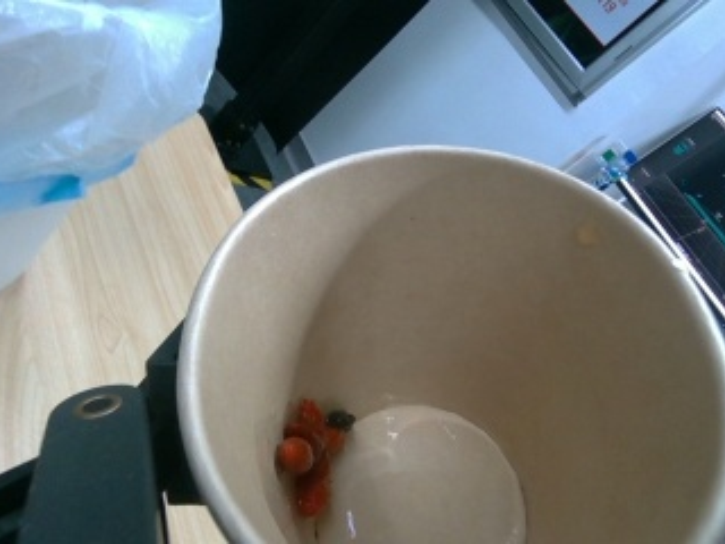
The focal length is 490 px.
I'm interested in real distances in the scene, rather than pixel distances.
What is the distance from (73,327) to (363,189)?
33.8cm

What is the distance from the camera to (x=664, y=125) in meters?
1.426

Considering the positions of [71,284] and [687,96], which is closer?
[71,284]

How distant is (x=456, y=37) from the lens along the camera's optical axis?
1.514m

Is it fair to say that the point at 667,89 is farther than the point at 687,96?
No

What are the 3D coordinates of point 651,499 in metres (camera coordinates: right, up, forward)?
(0.042, -0.033, 0.070)

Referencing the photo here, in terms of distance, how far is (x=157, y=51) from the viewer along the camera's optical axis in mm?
188

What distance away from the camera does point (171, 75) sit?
0.197m

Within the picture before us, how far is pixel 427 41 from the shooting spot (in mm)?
1577

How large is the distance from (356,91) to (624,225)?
1793 millimetres

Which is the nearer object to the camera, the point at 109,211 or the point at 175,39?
the point at 175,39

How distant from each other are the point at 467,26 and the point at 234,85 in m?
0.777

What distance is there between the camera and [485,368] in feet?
0.418

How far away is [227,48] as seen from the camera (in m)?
1.577

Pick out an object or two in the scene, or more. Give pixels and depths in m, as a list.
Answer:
- cup [490, 316]: 0.116 m

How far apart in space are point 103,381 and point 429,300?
30.8 cm

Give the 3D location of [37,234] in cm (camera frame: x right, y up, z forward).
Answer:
(-19.9, 2.3, 30.8)

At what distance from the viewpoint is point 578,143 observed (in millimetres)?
1310
